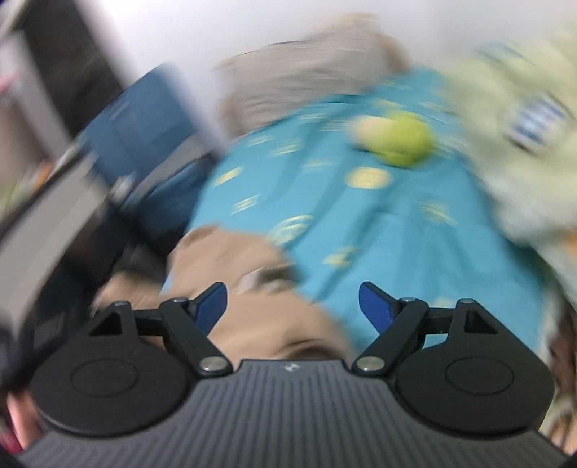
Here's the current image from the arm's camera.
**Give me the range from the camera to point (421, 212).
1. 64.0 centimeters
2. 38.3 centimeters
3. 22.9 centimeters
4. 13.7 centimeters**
2.

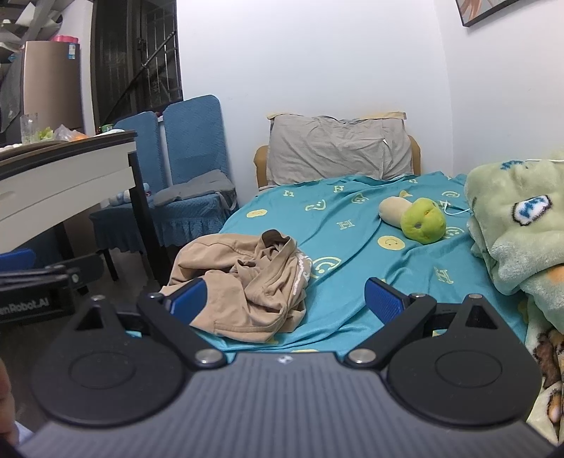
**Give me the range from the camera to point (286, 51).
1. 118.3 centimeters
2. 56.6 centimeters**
1.

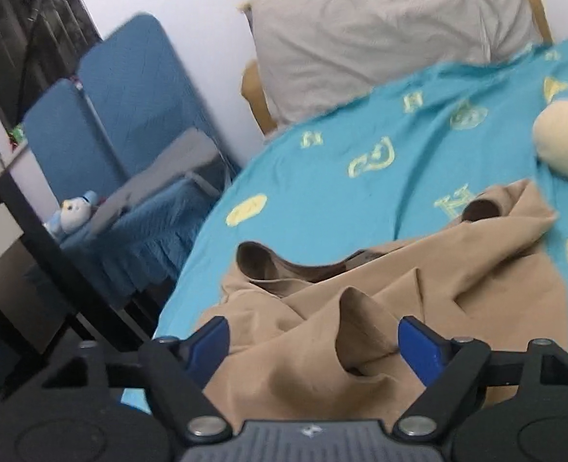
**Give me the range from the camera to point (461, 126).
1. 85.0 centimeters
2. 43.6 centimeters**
2.

